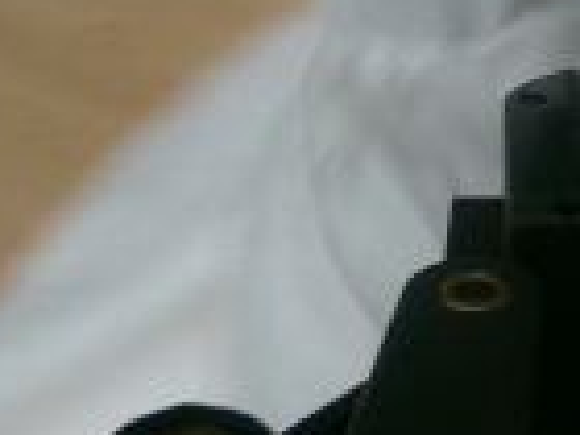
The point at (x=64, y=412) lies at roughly 0.23 meters from the camera.
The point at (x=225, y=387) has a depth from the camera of 0.21 meters.
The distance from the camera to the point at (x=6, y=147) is 0.28 meters.
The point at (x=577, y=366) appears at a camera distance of 0.08 meters.
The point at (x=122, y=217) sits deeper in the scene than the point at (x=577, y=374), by 0.17 meters.
